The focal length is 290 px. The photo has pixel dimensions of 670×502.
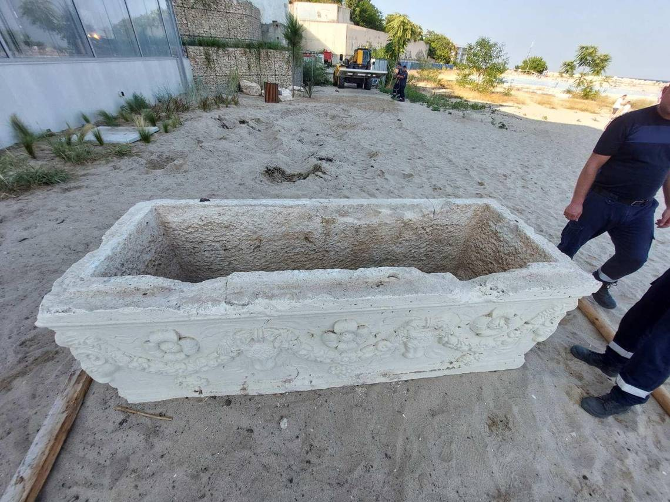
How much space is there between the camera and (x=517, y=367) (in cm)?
170

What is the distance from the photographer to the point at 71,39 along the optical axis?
480cm

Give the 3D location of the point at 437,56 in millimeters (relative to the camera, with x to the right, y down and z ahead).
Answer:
(11202, -21248, 31578)

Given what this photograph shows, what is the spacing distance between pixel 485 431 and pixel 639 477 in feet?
2.11

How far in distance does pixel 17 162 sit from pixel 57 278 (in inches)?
88.3

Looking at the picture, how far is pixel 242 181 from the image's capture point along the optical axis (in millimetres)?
3689

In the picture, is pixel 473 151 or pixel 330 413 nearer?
pixel 330 413

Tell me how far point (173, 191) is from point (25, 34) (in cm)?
349

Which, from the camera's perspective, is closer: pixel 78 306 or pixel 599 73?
pixel 78 306

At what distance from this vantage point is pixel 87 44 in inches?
199

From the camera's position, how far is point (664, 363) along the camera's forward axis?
129cm

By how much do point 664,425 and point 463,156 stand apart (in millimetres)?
4997

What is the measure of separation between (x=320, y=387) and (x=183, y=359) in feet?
2.26

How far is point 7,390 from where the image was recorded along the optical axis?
55.8 inches

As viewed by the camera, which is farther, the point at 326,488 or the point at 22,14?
the point at 22,14

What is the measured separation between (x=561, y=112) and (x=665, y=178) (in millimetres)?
14103

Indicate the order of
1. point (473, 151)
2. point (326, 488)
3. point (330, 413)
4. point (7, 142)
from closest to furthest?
point (326, 488) → point (330, 413) → point (7, 142) → point (473, 151)

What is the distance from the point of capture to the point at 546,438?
4.63ft

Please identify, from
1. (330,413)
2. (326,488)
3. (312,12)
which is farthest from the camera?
(312,12)

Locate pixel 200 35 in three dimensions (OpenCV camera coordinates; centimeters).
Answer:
(-452, -723, 970)

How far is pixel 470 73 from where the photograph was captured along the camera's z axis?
15.3 m

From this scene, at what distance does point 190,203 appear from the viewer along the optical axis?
1.71 m

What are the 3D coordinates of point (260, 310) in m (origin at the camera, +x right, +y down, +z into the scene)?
(-0.28, 0.22, 1.08)
